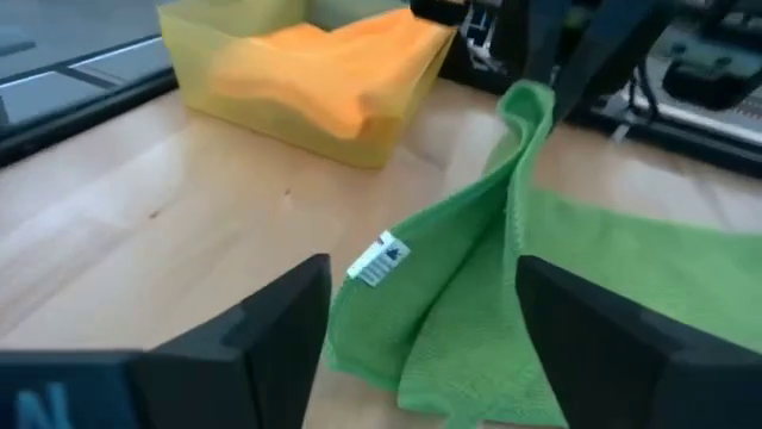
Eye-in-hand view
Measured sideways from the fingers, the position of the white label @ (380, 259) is one centimetre to the left.
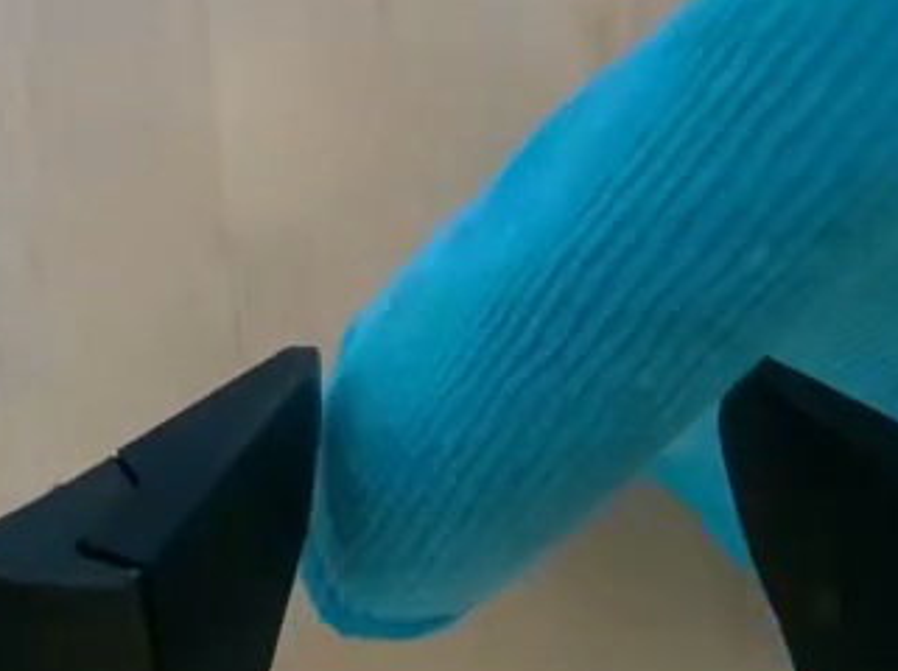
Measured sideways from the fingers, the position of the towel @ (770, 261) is two centimetres to the right.
